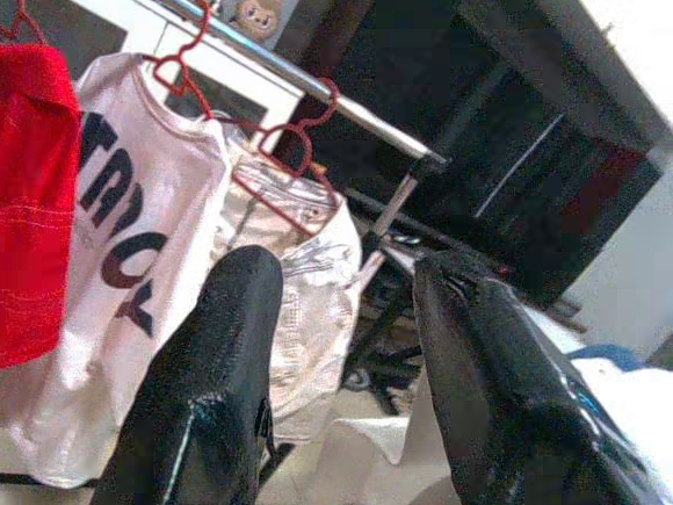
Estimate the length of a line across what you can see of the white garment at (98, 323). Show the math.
True size ≈ 50.5 cm
Edge pixels: (51, 484), (164, 107)
Size in the image = sqrt((164 - 51)^2 + (484 - 107)^2) = 394 px
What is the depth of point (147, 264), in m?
0.527
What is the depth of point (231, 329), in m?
0.068
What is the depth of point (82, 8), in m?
0.854
